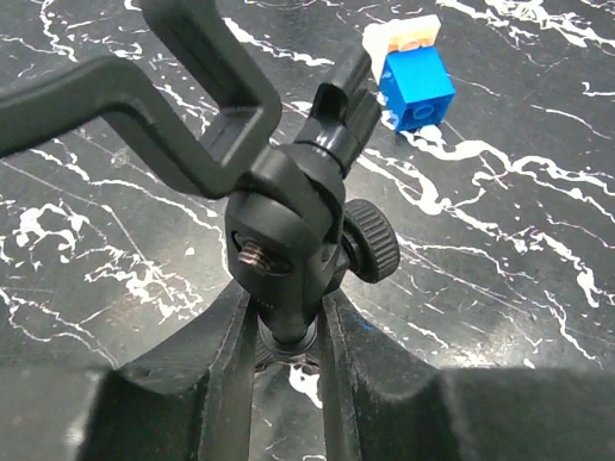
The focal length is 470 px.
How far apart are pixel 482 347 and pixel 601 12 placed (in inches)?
10.79

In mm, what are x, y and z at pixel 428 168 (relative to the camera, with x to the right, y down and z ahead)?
(77, -40, 300)

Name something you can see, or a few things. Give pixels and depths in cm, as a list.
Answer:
- black tripod stand (292, 240): 9.0 cm

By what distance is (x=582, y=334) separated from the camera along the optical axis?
0.866 ft

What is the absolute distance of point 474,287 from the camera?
27.3 cm

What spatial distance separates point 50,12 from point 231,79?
1.157 feet

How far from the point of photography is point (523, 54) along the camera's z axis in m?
0.34

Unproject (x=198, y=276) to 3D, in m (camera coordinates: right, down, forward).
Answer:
(-0.064, 0.027, 0.271)

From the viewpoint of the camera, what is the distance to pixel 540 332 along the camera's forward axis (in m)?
0.26

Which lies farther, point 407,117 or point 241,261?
point 407,117

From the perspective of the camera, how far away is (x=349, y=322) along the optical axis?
0.336ft

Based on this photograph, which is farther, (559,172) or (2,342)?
(559,172)

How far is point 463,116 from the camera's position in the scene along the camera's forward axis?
315mm

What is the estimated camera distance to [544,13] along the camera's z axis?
0.35 m

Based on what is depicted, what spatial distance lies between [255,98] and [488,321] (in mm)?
229

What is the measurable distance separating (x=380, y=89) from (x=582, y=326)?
0.19 metres

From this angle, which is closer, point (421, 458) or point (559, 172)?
point (421, 458)

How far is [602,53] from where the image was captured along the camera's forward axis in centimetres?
33.7
